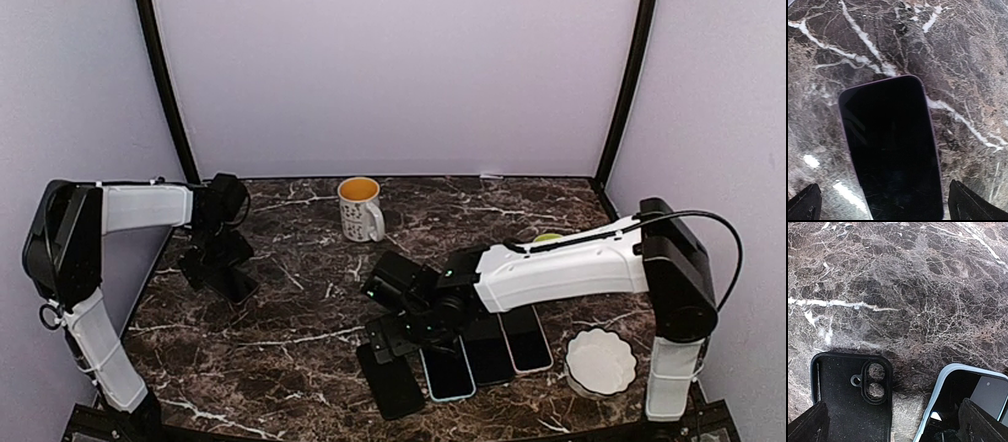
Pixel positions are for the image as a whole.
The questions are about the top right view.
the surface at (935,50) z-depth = 5.2 inches
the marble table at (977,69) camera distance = 5.4 inches
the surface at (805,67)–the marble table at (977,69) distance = 6.4 inches
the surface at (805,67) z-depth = 4.8 inches
